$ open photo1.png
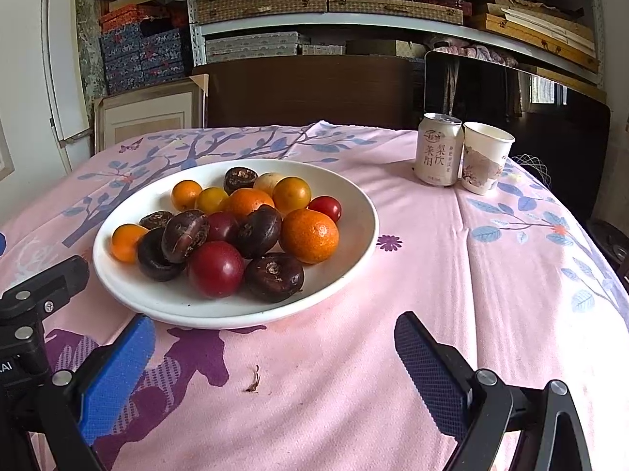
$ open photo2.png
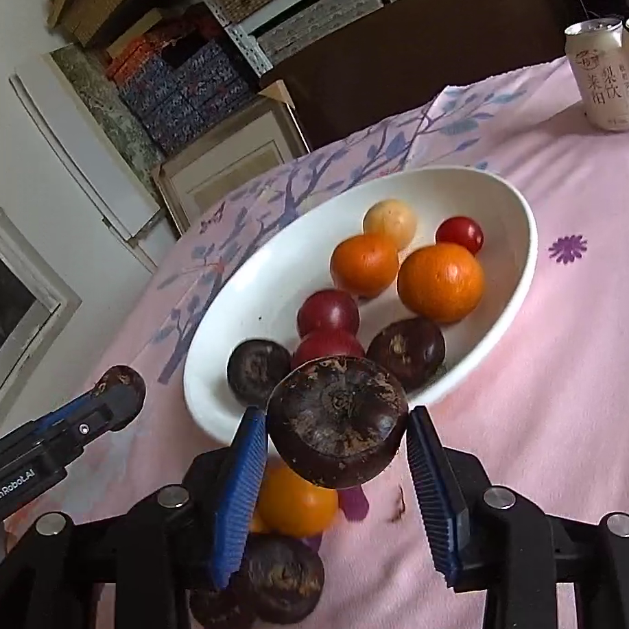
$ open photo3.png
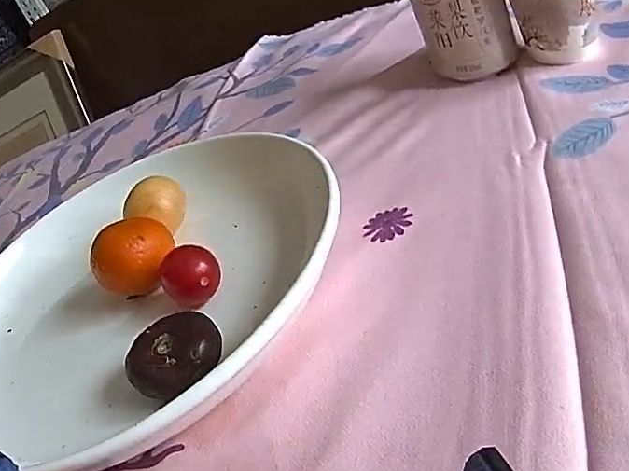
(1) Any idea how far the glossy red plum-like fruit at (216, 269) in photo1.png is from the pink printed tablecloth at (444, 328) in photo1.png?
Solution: 16.3cm
